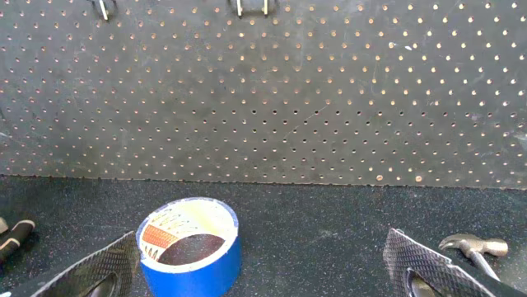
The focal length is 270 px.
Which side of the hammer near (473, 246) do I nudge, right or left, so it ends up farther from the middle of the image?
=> Left
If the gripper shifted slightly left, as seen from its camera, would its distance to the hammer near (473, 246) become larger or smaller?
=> Larger
